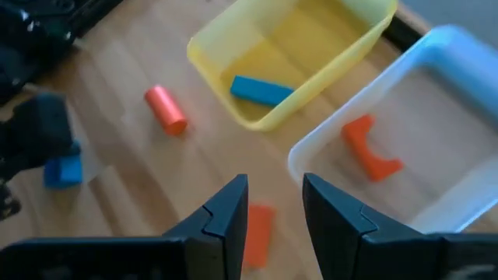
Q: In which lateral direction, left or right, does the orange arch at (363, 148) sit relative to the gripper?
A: Right
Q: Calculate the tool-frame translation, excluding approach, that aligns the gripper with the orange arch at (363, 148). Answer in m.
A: Right: 0.102 meters, down: 0.041 meters
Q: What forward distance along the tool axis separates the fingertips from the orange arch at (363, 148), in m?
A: Approx. 0.143 meters
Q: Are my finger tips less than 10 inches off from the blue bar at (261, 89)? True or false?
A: True
